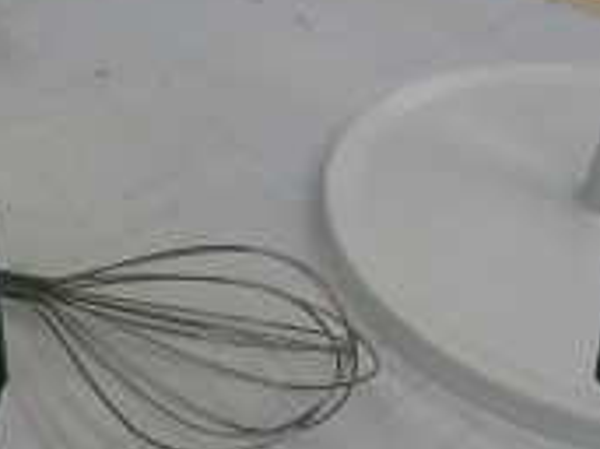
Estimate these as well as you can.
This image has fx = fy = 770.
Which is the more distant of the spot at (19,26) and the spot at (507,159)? The spot at (19,26).
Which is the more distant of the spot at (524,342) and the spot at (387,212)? The spot at (387,212).
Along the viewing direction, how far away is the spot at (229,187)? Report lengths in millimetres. 308 millimeters.
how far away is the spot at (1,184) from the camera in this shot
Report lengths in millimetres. 307 millimeters.
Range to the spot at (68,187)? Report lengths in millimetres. 305 millimeters.
